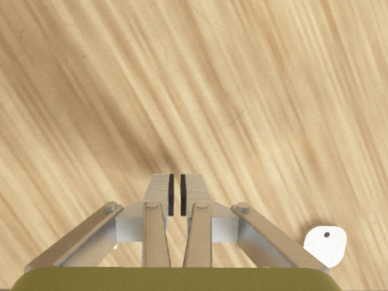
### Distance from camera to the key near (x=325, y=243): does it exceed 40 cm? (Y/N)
N

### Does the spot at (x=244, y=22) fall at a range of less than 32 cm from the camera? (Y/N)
Y

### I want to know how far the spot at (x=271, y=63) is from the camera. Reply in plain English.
Approximately 15.3 cm.

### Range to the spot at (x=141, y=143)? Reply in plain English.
14.9 cm.

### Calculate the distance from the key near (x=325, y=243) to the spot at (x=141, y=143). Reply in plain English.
My estimate is 12.1 cm.

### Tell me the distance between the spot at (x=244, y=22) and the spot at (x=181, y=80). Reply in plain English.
About 4.2 cm, straight-line.

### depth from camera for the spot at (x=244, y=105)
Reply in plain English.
15.5 cm.

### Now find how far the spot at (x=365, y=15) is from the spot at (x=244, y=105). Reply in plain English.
~7.8 cm

